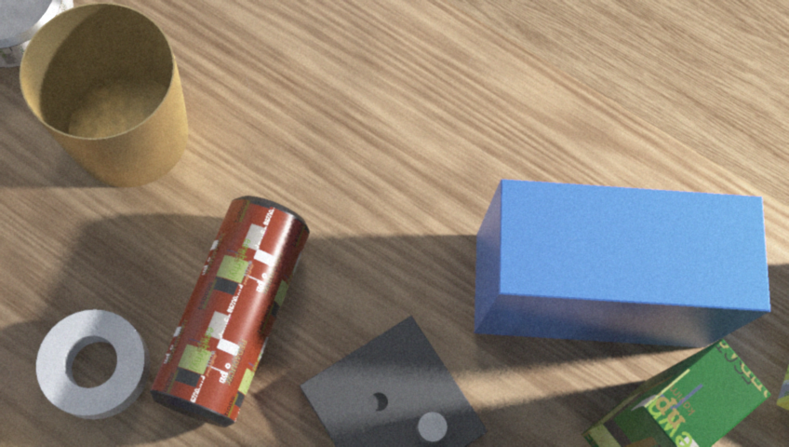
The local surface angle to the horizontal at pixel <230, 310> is 8 degrees.
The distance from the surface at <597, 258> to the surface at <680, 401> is 3.6 inches.
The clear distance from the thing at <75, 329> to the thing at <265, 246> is 0.5 inches.
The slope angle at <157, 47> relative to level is 87 degrees.
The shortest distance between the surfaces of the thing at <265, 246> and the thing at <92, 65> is 2.1 inches.
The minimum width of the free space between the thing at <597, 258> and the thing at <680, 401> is 0.9 inches.
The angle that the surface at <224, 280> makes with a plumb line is 76 degrees.
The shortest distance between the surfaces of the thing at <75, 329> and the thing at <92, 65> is 3.4 inches.
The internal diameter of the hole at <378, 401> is 0.5 inches.
